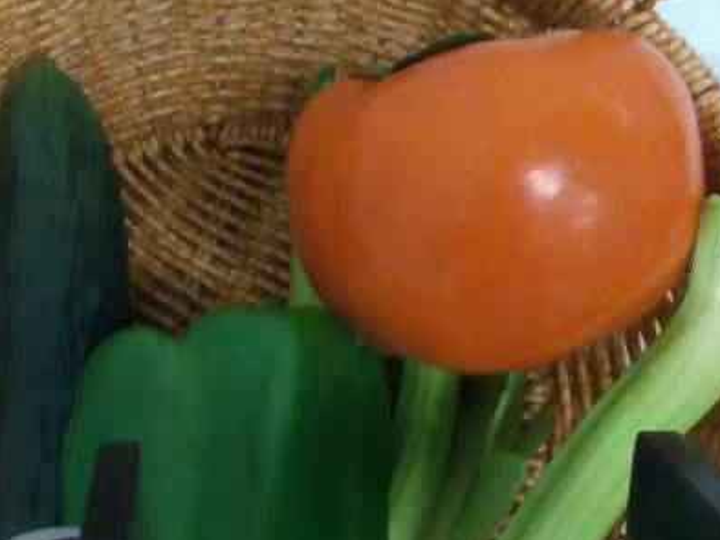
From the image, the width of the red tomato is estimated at 8.2 cm.
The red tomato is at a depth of 20.8 cm.
